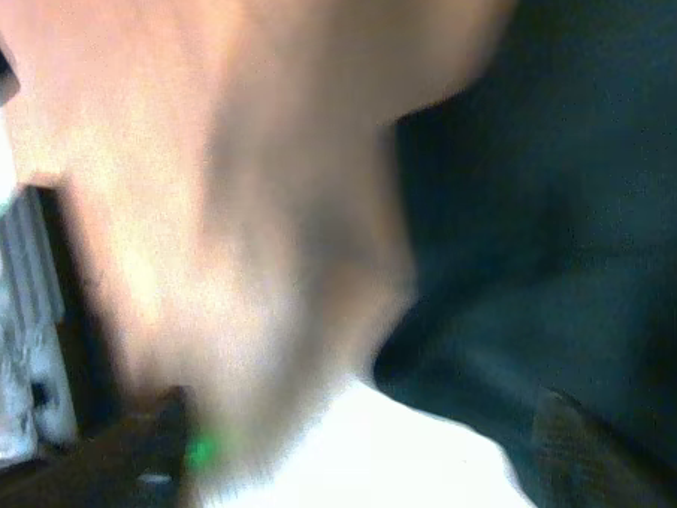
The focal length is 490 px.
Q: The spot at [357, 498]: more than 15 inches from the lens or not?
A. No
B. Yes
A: A. No
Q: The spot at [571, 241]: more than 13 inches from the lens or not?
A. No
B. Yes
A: A. No
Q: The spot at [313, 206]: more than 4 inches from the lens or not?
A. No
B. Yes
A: B. Yes
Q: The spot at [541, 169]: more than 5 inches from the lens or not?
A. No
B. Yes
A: B. Yes
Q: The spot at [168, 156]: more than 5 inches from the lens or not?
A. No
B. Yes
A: B. Yes
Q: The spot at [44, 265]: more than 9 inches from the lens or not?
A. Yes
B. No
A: A. Yes
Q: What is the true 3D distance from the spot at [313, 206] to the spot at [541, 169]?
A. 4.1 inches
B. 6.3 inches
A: A. 4.1 inches
